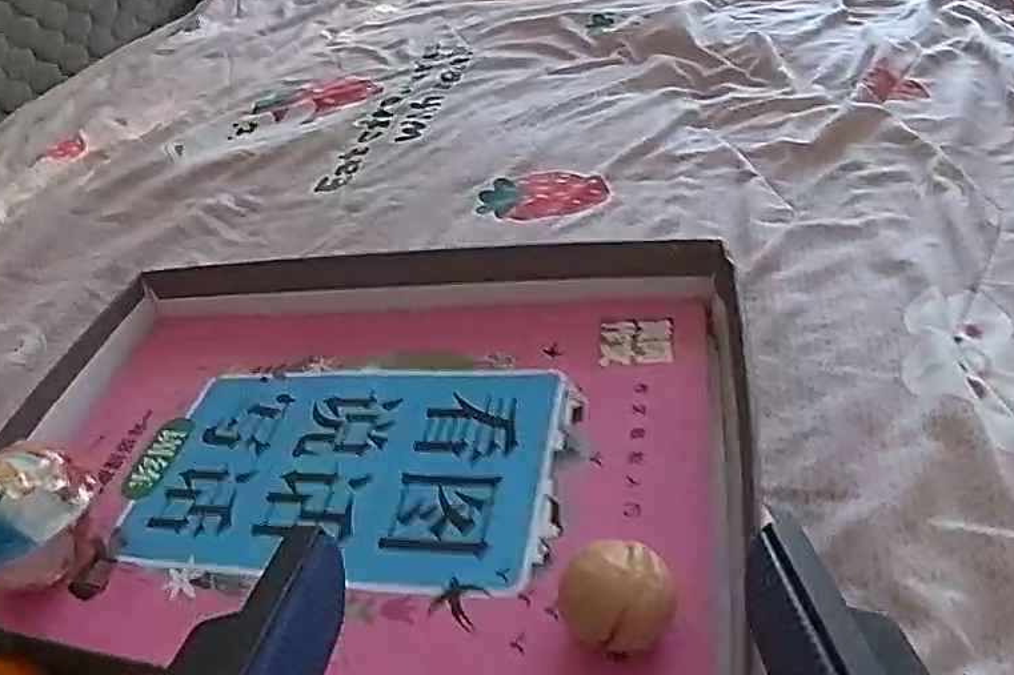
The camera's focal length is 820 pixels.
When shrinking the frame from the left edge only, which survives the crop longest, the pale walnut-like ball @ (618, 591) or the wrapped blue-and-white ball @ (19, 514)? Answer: the pale walnut-like ball
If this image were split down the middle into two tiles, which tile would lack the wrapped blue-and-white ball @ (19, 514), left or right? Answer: right
